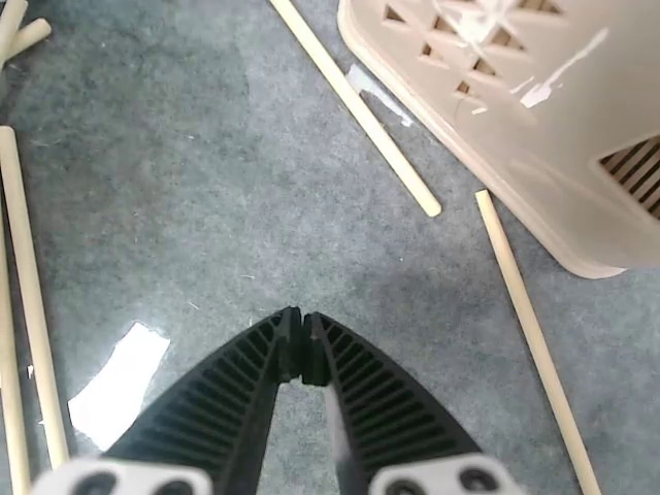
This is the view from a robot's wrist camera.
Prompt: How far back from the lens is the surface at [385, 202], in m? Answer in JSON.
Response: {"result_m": 0.173}

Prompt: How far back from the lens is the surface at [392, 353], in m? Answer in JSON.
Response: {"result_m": 0.171}

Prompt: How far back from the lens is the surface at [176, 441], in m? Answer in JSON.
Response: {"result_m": 0.082}

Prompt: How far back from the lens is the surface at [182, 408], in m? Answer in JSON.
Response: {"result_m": 0.090}

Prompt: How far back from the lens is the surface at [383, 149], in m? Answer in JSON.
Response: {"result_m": 0.171}

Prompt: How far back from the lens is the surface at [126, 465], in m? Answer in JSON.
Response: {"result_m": 0.073}

